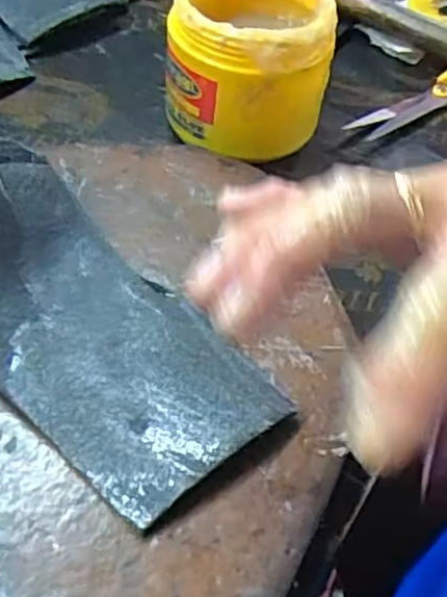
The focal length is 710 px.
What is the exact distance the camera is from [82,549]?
254mm

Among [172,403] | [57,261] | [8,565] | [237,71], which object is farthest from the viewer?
[237,71]

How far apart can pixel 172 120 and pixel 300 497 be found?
23.9cm

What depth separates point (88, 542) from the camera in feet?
0.839

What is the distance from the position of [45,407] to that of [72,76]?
27.0 centimetres

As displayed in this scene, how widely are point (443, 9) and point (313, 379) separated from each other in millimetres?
344

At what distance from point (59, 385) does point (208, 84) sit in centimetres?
18.6

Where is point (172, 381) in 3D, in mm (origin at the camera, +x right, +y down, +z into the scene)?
(-21, 33, 288)

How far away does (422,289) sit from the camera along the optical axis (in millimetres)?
180

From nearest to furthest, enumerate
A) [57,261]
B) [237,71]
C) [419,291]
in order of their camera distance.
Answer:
[419,291], [57,261], [237,71]

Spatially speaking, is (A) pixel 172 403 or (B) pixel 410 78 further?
(B) pixel 410 78

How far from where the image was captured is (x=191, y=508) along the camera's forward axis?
267 mm

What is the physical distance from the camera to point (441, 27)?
1.593ft

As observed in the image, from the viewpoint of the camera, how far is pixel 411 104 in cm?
46.5

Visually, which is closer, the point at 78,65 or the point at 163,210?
the point at 163,210

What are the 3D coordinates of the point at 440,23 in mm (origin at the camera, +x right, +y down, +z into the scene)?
(153, -194, 488)

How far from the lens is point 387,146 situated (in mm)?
437

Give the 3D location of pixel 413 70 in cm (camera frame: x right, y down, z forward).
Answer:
(13.8, -16.6, 50.4)

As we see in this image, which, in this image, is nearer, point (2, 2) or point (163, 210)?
point (163, 210)

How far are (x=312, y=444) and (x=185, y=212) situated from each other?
0.142 metres

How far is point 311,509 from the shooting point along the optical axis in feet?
0.884

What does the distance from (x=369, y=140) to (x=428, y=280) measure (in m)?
0.280

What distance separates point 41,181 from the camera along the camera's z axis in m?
0.325
